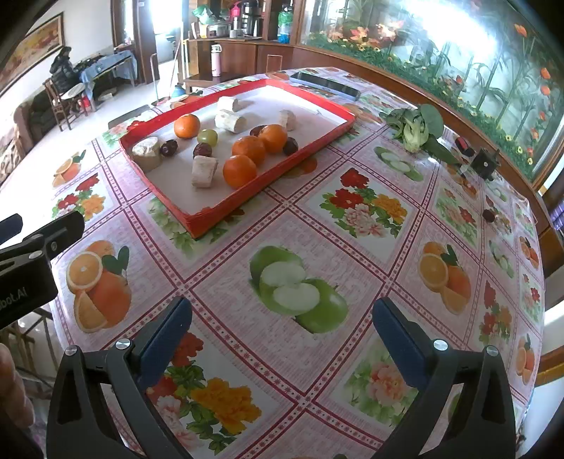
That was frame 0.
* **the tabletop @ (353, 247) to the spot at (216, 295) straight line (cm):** 12.4
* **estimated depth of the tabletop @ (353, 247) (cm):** 18.9
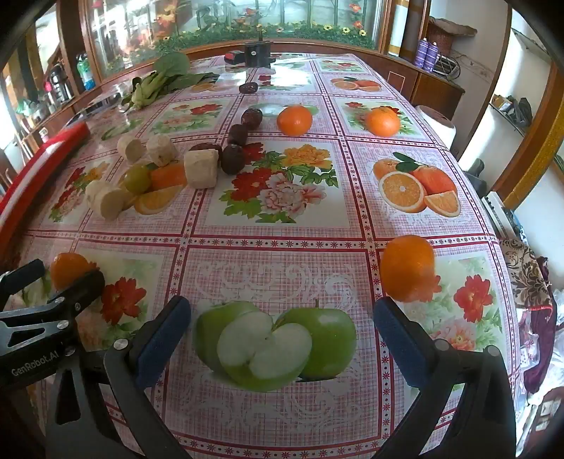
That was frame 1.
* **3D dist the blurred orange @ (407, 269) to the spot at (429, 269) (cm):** 1.5
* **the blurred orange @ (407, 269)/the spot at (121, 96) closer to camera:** blurred orange @ (407, 269)
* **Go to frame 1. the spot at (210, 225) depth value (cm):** 14.0
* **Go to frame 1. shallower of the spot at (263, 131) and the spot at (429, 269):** spot at (429, 269)
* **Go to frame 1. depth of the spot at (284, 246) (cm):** 13.1
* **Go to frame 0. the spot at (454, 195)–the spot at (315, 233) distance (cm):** 26.1
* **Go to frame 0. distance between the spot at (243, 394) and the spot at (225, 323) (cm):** 5.3
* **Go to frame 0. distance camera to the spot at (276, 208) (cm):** 20.4
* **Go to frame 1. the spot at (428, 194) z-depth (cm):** 15.1
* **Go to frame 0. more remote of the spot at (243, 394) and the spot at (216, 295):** spot at (216, 295)
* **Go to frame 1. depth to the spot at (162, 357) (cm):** 7.0
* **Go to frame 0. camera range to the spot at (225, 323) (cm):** 14.2
